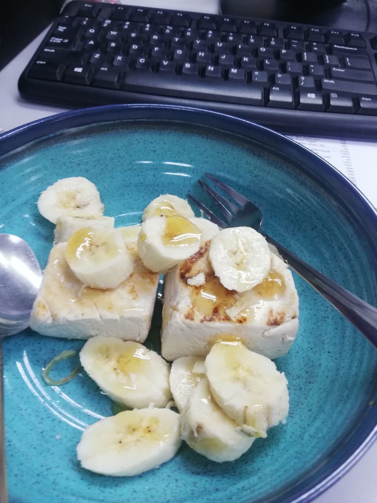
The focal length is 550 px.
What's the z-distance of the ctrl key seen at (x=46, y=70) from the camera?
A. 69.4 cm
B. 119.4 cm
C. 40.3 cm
C
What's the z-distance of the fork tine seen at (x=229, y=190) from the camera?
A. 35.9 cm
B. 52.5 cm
A
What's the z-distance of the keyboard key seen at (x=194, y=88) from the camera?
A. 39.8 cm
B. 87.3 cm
A
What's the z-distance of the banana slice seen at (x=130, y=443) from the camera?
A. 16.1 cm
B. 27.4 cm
B
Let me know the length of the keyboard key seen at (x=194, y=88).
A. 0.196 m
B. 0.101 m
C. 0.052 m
B
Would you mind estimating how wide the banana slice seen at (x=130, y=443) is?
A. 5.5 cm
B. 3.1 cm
B
